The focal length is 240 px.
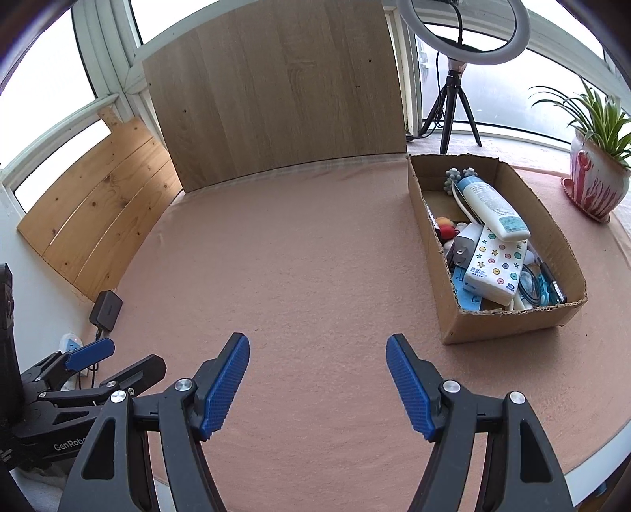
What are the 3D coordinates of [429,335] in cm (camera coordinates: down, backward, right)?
(6.0, -21.1, 10.8)

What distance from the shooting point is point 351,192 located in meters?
0.378

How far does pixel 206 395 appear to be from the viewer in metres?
0.068

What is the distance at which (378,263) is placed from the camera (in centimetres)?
27.8

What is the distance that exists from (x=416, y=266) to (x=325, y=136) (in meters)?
0.340

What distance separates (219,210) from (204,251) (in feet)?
0.376

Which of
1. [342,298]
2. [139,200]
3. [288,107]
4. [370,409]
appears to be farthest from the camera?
[139,200]

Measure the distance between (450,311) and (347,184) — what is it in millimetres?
290

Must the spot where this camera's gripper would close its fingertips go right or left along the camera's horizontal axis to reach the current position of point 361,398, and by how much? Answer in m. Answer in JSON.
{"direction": "right", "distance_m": 0.038}

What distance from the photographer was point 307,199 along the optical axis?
0.390 meters

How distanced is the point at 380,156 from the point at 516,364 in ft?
1.443

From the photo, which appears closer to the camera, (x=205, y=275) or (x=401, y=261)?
(x=401, y=261)

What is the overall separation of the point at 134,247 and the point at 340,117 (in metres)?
0.519

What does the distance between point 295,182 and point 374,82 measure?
0.262 metres

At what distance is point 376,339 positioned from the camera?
0.222m

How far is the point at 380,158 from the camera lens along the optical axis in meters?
0.442

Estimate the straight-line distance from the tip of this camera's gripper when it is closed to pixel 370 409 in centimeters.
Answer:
10.6

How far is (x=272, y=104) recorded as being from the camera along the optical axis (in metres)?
0.401

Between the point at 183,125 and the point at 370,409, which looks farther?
the point at 183,125

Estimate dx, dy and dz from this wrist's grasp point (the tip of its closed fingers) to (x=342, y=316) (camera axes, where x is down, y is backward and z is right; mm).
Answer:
(8, -116, 25)

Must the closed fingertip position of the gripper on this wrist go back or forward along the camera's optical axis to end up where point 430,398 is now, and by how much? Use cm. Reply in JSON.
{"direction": "back", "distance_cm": 6.3}

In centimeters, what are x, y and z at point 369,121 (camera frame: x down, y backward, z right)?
(-30.4, -40.9, 10.6)

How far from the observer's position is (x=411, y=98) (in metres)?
0.418

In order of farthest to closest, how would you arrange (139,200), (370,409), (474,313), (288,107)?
(139,200) → (288,107) → (370,409) → (474,313)

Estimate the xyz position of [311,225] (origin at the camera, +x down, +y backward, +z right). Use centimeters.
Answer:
(-6.9, -34.6, -0.8)

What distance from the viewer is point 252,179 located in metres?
0.492
